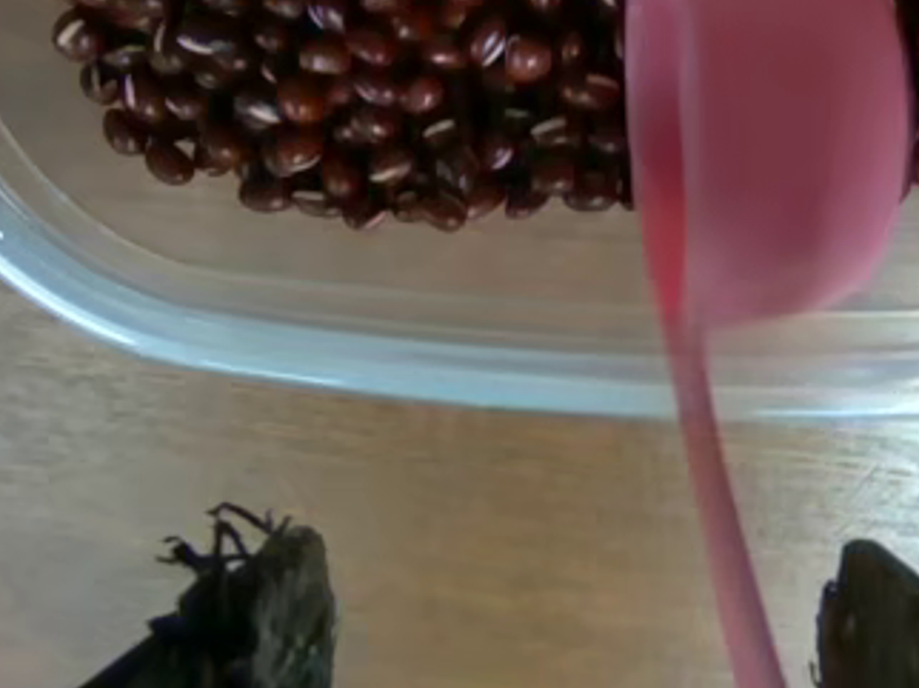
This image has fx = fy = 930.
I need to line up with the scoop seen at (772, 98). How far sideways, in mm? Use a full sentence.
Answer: The lateral shift required before the jaws line up with the scoop seen at (772, 98) is 19 millimeters to the right.
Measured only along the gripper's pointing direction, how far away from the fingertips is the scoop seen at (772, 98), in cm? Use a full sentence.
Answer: The remaining forward travel before the fingers are even with the scoop seen at (772, 98) is 2.2 centimeters.
